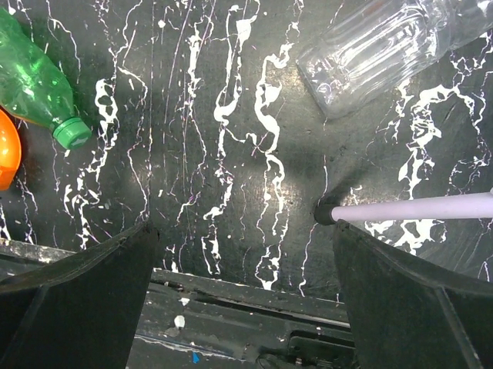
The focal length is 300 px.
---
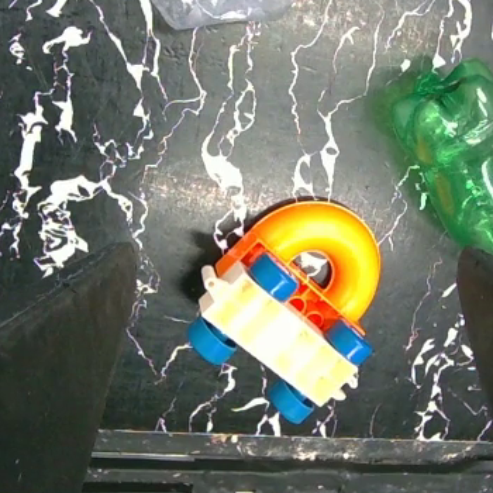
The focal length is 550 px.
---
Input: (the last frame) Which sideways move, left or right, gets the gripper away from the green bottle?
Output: left
